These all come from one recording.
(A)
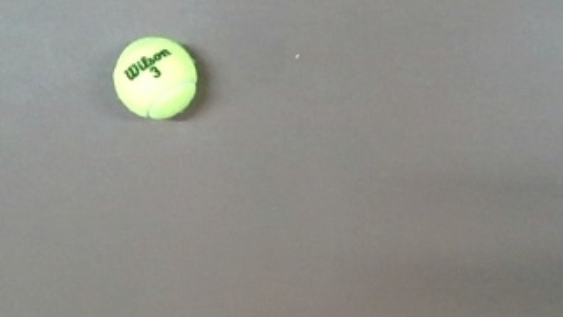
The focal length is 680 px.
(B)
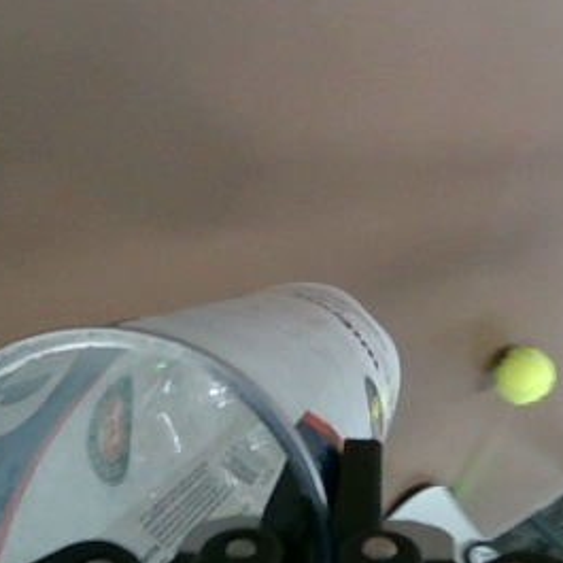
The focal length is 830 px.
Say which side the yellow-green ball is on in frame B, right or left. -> right
